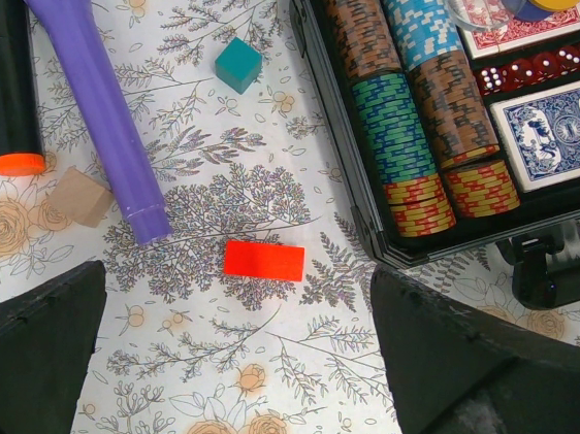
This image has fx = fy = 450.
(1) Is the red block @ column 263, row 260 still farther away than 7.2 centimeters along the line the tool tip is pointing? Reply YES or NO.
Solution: YES
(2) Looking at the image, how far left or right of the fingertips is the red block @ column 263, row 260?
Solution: About 0.018 meters right, I think.
